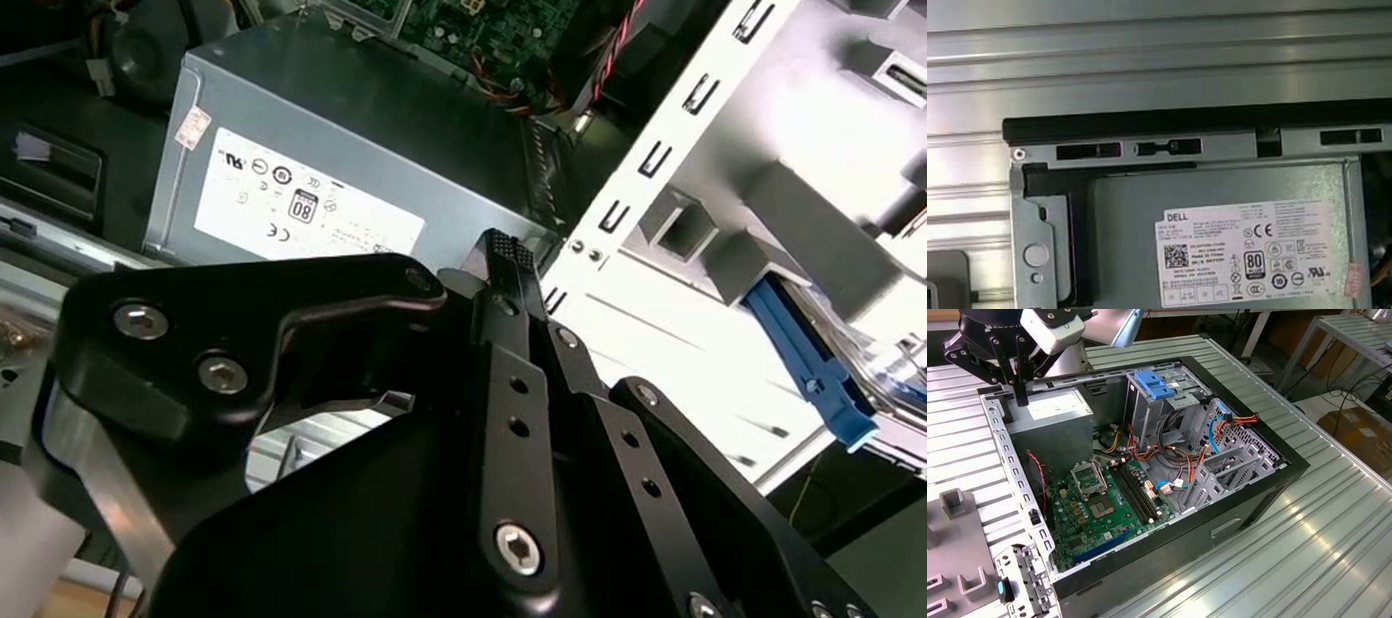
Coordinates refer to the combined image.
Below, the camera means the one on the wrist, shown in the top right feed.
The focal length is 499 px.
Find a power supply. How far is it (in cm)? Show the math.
Location: (1225, 256)
Edges: (1092, 263), (1365, 241)
Apparent size = sqrt((1365 - 1092)^2 + (263 - 241)^2) = 274 px
True size: about 12.1 cm
Depth = focal length * true size / apparent size = 499 * 12.1 / 274 = 22.0 cm
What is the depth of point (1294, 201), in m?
0.218
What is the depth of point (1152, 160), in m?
0.208
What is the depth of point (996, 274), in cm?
37.2
